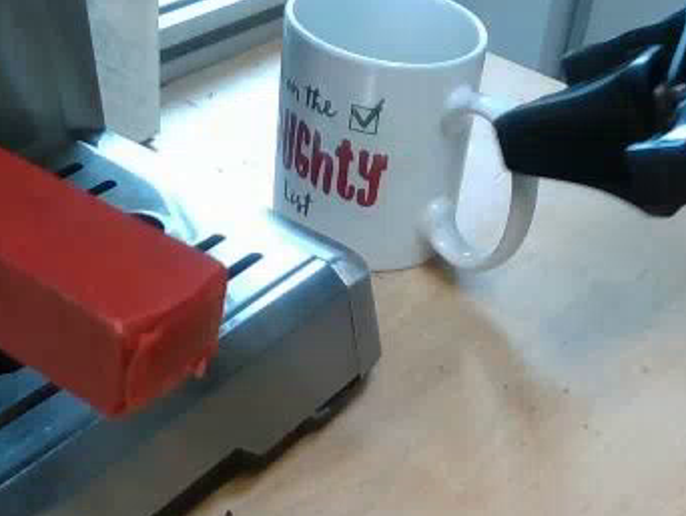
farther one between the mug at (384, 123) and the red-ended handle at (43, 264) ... The mug
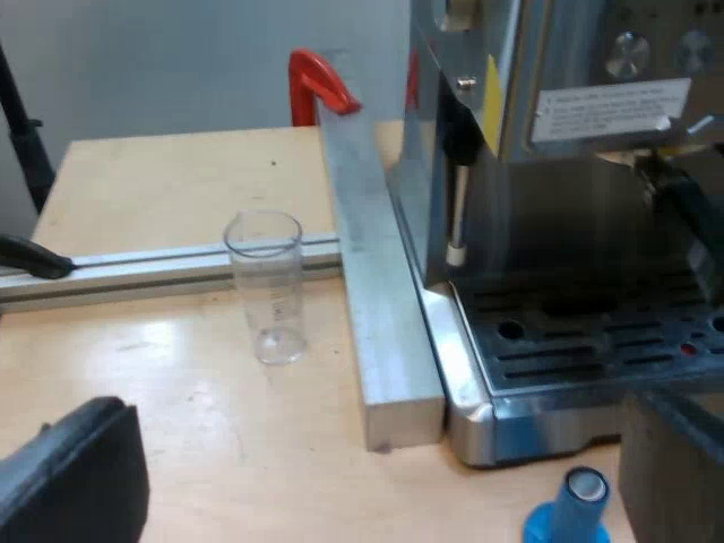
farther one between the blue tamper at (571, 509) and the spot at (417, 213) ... The spot at (417, 213)
